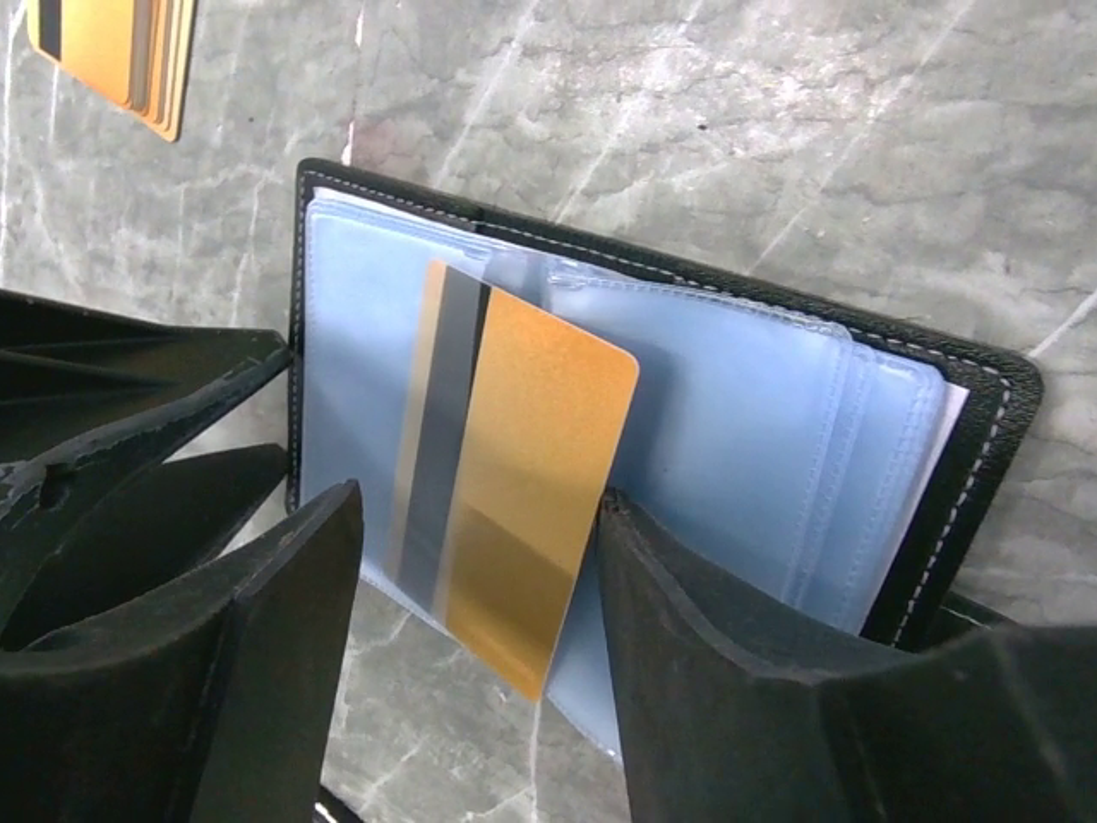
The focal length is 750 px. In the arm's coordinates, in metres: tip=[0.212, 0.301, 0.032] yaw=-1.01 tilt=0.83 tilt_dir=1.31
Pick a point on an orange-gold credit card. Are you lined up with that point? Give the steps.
Orange-gold credit card: at (523, 384)
Where the gripper would land if lowered vertically: (502, 487)
Offset right in the picture ~ 0.005 m
Offset up in the picture ~ 0.023 m
Picture right, in the arm's axes = (cos(yaw), sin(yaw)) = (cos(-1.01), sin(-1.01)) = (0.532, -0.847)
Picture up, in the arm's axes = (-sin(yaw), cos(yaw)) = (0.847, 0.532)
Move = offset right * picture right + offset up * picture up = 0.005 * (0.532, -0.847) + 0.023 * (0.847, 0.532) = (0.022, 0.008) m
New position = tip + move = (0.212, 0.301) + (0.022, 0.008) = (0.234, 0.309) m
Distance to move = sqrt(0.022**2 + 0.008**2) = 0.023 m
Lined up (within 0.02 m)? 0.023 >= 0.02, so no
